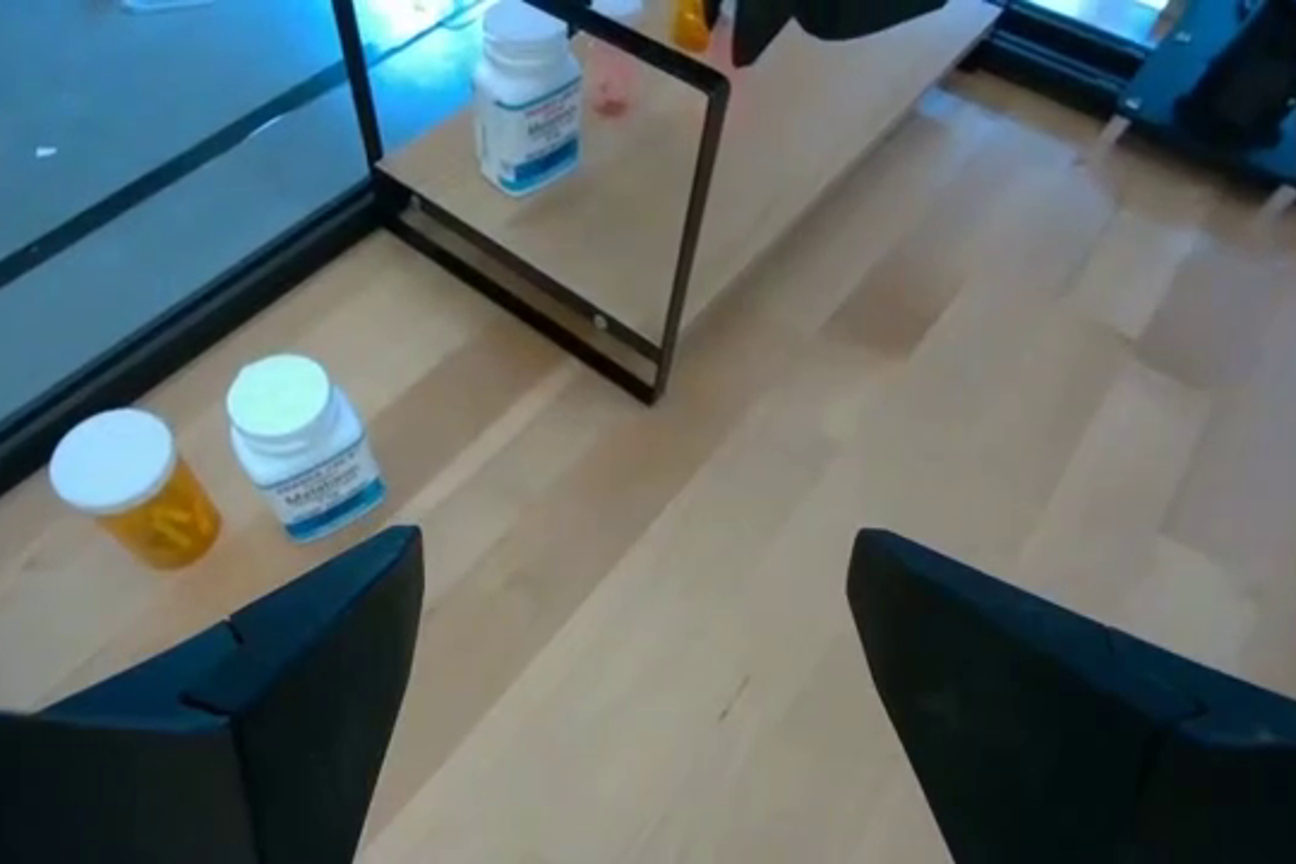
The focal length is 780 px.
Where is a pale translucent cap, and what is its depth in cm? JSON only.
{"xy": [114, 454], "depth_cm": 29.9}
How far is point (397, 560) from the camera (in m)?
0.10
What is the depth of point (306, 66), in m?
1.91
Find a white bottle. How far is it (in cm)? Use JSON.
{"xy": [296, 428], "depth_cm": 29.1}
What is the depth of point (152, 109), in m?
1.80
